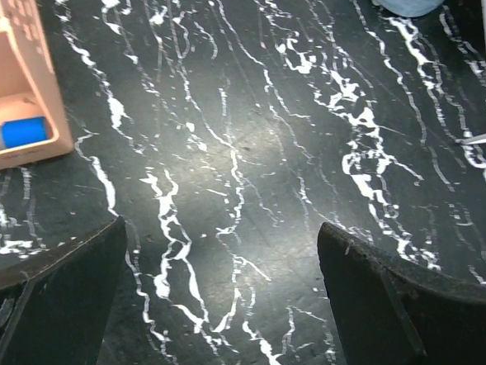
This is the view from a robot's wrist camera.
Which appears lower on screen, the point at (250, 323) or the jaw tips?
The point at (250, 323).

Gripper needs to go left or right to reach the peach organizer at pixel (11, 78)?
Left.

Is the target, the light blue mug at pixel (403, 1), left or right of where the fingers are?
Right.

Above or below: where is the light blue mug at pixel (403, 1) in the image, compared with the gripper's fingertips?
Above.

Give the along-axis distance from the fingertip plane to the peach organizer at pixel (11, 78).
14 cm.

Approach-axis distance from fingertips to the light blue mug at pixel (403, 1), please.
28 cm.

